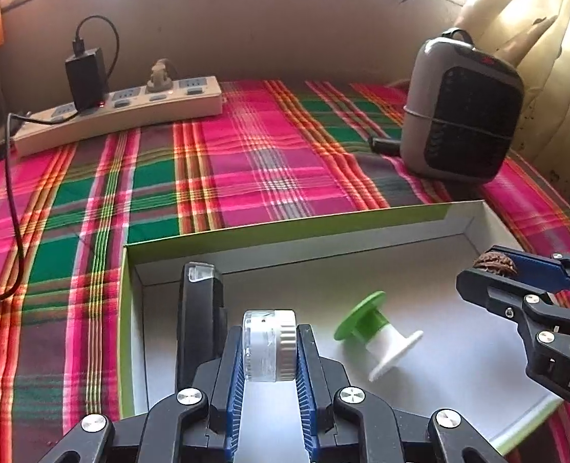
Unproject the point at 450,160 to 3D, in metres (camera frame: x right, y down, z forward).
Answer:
(0.151, -0.067, 0.255)

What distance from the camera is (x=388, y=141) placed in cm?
30.4

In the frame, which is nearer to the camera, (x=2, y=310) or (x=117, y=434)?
(x=117, y=434)

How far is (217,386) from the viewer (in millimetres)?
81

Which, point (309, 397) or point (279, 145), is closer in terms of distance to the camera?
point (309, 397)

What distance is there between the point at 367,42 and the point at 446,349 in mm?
496

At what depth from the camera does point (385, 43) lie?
0.463 meters

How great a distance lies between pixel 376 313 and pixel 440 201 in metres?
0.168

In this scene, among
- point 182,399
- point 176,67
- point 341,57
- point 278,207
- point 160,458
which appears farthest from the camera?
point 341,57

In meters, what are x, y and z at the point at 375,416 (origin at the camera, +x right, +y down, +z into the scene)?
(0.024, 0.046, 0.068)

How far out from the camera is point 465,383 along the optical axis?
0.140 metres

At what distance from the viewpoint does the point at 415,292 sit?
0.182 metres

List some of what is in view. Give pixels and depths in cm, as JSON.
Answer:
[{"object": "black charger", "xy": [86, 80], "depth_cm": 26.8}, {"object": "brown walnut", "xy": [494, 260], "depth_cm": 14.7}]

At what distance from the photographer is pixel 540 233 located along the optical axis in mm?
251

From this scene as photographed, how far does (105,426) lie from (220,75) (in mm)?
499

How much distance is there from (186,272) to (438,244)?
0.174 m

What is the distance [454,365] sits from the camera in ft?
0.486

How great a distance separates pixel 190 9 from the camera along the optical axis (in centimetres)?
37.2
